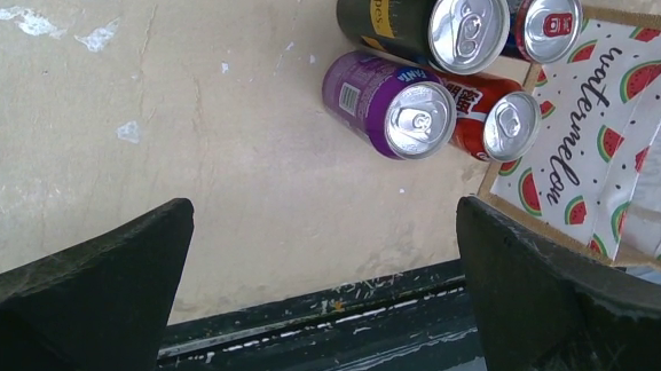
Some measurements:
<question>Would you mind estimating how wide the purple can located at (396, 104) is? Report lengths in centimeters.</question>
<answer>6 centimeters</answer>
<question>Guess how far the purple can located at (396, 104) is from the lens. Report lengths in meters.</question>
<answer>0.28 meters</answer>
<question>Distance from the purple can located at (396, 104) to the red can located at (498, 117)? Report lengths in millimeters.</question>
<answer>83 millimeters</answer>
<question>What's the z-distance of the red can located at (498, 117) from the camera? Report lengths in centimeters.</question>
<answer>32 centimeters</answer>
